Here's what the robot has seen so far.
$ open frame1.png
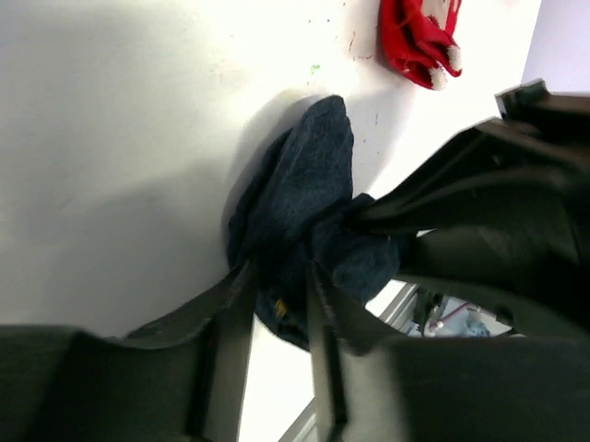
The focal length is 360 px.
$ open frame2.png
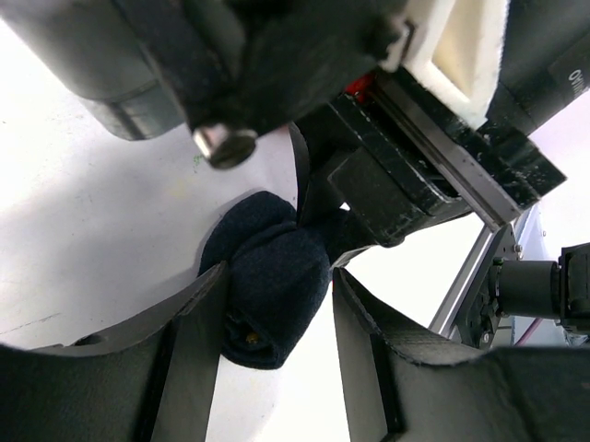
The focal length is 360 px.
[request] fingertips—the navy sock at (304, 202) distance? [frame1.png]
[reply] ~3.0 cm
